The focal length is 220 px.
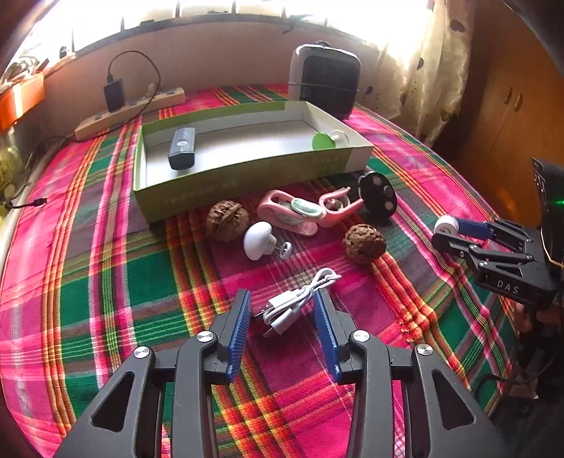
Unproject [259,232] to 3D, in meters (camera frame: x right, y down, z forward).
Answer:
(-0.014, -0.004, 0.133)

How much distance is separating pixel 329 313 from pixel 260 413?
0.068 m

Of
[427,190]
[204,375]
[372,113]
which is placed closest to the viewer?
[204,375]

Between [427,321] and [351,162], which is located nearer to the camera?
[427,321]

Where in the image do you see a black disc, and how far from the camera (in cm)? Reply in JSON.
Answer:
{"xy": [377, 196], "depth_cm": 18.6}

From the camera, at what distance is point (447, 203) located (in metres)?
0.233

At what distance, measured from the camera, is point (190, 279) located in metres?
0.133

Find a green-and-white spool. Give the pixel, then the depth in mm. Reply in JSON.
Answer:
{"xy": [330, 141], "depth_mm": 229}

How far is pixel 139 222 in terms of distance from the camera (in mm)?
155

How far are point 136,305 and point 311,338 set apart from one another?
11.4 centimetres

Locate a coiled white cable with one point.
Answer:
[296,305]

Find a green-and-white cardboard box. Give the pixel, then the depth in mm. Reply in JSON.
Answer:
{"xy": [247, 176], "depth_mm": 169}

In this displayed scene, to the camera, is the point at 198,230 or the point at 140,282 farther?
the point at 198,230

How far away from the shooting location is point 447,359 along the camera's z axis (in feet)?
0.356

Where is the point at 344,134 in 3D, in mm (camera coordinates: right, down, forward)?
(75, -125, 231)

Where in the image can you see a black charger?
(114,96)

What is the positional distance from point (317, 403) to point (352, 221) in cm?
14.6

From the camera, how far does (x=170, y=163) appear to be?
185mm

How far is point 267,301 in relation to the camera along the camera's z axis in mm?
130

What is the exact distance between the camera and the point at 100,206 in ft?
0.526

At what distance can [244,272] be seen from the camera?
0.141 meters

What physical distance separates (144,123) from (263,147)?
0.243 meters
